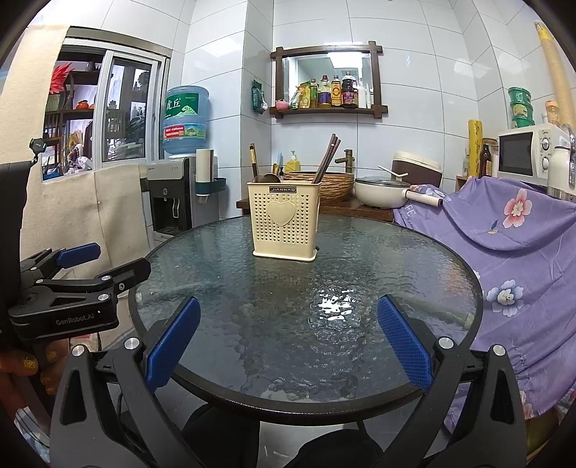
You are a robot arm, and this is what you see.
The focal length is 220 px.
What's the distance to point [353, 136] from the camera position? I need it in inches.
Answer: 50.1
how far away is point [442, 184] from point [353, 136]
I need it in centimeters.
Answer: 66.3
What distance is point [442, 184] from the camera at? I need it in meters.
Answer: 1.150
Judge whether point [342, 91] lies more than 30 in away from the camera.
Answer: yes
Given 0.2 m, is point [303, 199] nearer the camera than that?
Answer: no
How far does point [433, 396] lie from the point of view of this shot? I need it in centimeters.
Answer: 4.3
